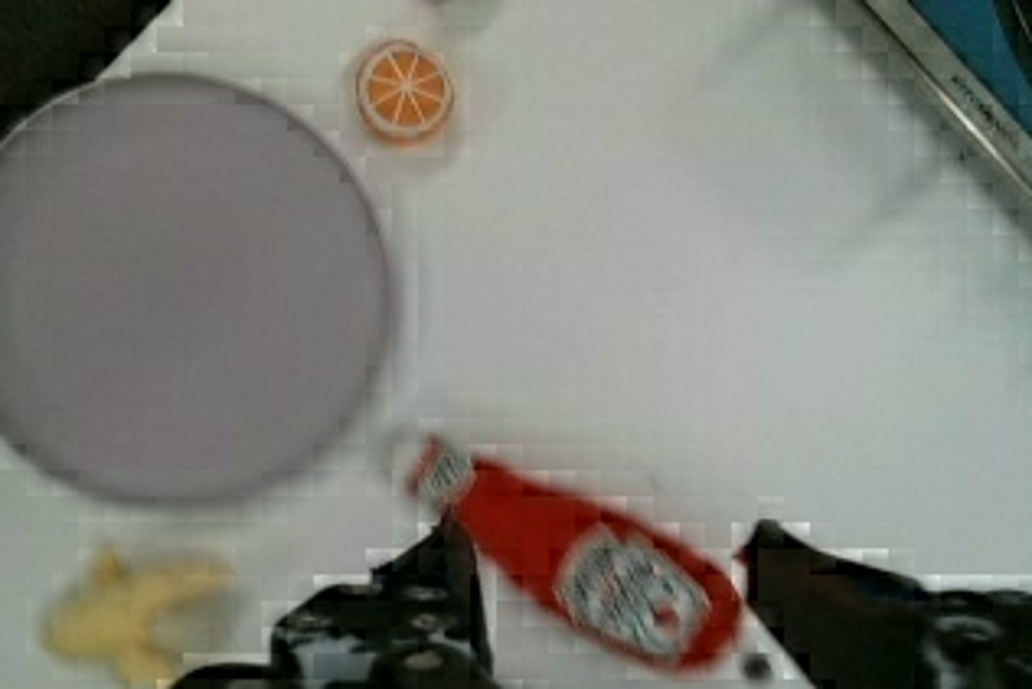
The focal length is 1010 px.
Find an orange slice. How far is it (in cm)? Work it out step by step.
Position in the image: (403, 89)
Edges: (354, 93), (452, 93)
Apparent size = 452 - 354 = 98 px
True size: about 5.5 cm
Depth = focal length * true size / apparent size = 1010 * 5.5 / 98 = 56.7 cm
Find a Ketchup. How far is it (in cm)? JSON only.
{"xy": [589, 566], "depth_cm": 51.8}
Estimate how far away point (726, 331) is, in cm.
57.7
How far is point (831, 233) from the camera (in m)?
0.579
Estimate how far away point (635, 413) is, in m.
0.575
